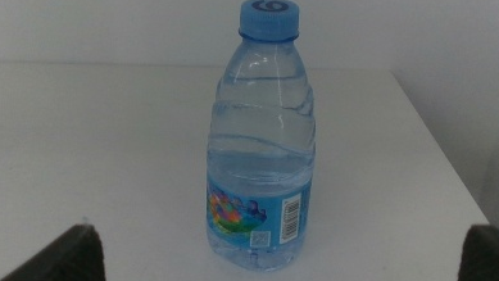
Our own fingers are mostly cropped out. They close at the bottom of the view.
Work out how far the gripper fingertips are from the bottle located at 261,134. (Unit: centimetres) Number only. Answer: 20.7
